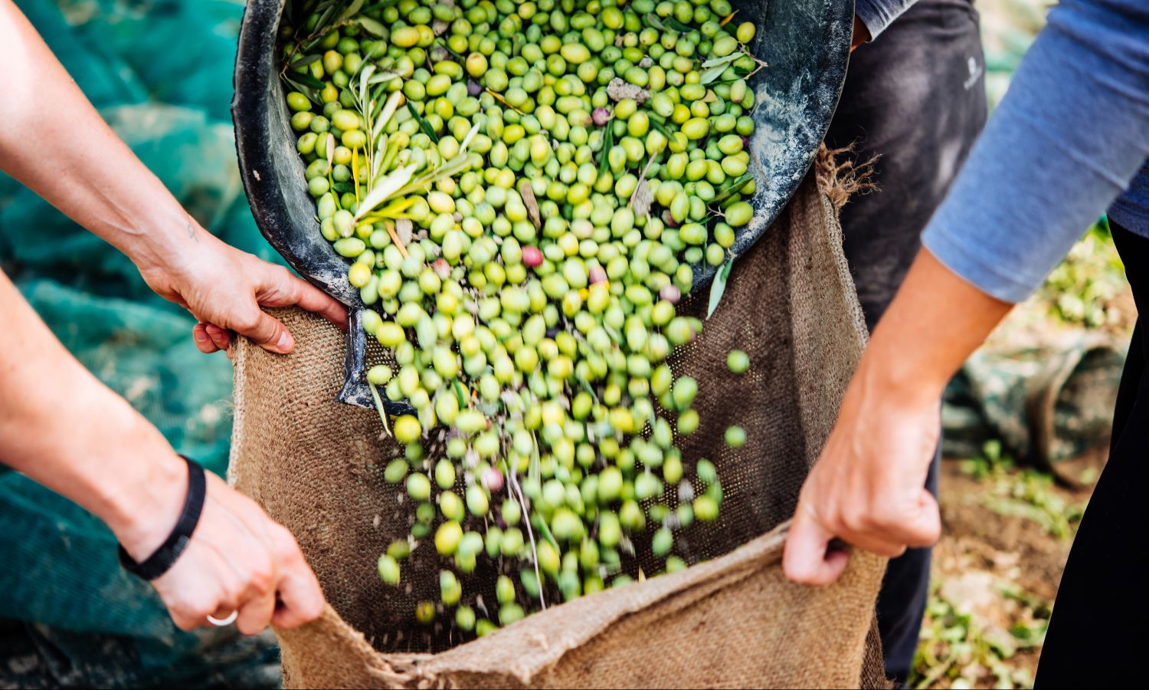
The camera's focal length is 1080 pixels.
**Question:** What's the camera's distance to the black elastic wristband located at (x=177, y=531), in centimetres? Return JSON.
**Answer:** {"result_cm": 60.0}

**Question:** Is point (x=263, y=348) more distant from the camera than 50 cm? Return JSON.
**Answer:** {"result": true}

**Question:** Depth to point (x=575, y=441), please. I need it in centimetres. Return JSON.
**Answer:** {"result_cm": 85.5}

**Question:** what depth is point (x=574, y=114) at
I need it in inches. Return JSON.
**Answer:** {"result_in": 35.4}

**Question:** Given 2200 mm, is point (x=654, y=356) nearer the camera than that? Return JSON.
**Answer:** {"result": true}

